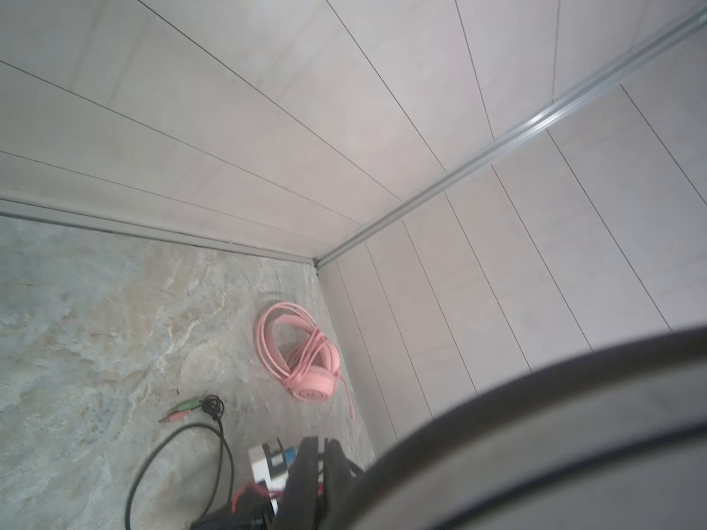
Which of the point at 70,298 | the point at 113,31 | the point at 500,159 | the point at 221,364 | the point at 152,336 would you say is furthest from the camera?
the point at 500,159

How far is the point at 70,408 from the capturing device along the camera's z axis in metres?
0.330

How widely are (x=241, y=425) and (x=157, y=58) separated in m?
0.537

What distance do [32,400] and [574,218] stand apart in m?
0.995

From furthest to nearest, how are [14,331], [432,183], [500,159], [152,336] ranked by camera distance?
[432,183], [500,159], [152,336], [14,331]

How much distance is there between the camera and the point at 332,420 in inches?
28.92

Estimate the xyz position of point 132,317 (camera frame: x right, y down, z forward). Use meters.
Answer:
(-0.360, 0.080, 0.438)

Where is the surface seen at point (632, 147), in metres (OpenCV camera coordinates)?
(0.558, -0.221, 0.694)

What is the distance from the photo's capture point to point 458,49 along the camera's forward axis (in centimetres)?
50.0

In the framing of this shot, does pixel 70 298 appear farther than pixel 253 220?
No

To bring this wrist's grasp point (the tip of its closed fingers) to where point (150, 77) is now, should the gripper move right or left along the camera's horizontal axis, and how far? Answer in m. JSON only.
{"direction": "left", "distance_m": 0.234}

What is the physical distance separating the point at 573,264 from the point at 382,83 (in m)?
0.560

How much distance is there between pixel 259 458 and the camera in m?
0.366

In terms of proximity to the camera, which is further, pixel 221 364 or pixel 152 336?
pixel 221 364

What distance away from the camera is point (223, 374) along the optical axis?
532 millimetres

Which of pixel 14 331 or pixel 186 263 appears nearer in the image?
pixel 14 331

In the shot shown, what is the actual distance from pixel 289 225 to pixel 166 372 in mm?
440

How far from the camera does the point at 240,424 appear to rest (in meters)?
0.518

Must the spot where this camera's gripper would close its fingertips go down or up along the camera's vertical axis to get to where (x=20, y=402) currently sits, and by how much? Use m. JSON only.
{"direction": "down", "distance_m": 0.095}

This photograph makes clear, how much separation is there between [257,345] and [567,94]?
0.853 m

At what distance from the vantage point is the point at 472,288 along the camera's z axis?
2.666 ft

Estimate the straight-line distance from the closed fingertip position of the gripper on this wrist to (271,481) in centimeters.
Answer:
35.7

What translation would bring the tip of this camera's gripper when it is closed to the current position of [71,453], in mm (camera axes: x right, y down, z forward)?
(-334, 161, 222)

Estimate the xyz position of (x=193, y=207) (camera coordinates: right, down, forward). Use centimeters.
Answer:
(-32.2, -10.7, 56.5)

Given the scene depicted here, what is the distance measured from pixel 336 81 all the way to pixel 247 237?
0.425 meters

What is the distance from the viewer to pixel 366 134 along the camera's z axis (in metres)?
0.586

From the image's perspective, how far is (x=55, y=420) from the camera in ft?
1.029
